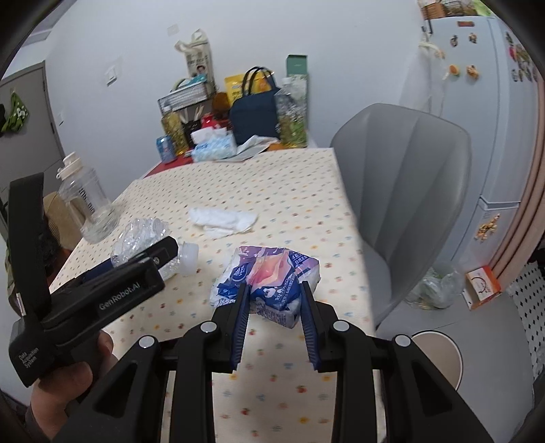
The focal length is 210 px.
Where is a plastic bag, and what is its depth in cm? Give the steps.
Pixel: (275, 273)
Opposite edges: (257, 313), (276, 247)
Size in pixels = √((276 − 257)² + (313 − 247)²) = 69 px
Real size ≈ 4.8 cm
Distance from the camera = focal length × real size / size in pixels = 210 × 4.8 / 69 = 14.6 cm
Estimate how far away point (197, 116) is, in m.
0.784
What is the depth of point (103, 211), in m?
0.390
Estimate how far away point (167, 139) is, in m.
0.685
